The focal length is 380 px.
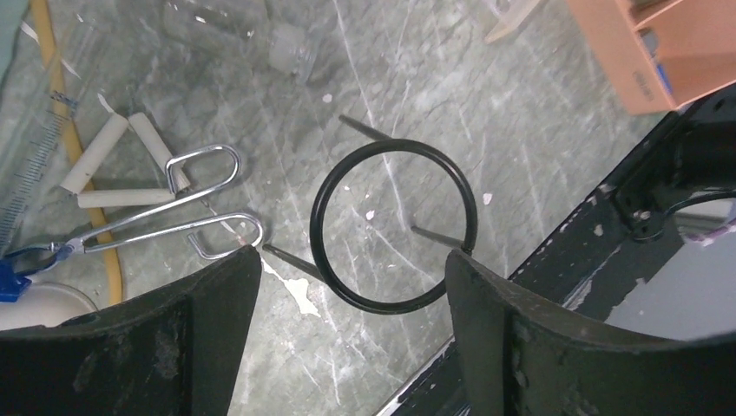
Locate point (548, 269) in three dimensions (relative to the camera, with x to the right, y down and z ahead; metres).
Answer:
(0.172, 0.056, 0.352)

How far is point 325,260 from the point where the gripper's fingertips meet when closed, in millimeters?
21

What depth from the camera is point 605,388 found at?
53 mm

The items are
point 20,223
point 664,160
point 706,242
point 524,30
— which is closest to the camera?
point 20,223

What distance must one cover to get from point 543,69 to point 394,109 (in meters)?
0.14

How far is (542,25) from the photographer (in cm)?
32.2

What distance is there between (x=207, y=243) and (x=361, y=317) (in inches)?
5.23

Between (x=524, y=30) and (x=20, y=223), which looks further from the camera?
(x=524, y=30)

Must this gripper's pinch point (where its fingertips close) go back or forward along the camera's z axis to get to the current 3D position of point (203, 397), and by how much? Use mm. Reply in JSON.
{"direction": "back", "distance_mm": 51}

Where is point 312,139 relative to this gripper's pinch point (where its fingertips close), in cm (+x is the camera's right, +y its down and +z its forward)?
(-3.5, -7.0, 13.0)

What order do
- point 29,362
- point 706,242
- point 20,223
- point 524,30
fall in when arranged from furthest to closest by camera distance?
1. point 706,242
2. point 524,30
3. point 20,223
4. point 29,362

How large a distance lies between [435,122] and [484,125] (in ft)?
0.15

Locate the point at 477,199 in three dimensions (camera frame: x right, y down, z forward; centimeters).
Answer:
(9.6, -0.9, 32.5)

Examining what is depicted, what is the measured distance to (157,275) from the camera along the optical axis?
0.26 metres

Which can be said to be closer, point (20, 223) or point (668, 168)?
point (20, 223)

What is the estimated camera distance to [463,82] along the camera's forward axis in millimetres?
308

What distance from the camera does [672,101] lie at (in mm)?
319

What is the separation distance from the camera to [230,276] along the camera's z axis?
11.6 centimetres

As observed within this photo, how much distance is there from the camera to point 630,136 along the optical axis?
0.36m

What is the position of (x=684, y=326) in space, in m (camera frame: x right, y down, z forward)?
(0.353, 0.129, 0.412)

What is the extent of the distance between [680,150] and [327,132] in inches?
13.47

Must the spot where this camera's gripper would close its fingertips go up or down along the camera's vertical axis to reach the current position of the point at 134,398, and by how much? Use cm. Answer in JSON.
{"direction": "down", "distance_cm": 1.8}

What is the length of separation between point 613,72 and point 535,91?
82 millimetres

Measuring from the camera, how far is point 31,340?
0.162ft

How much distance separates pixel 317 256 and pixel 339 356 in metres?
0.17

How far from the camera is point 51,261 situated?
23.6cm
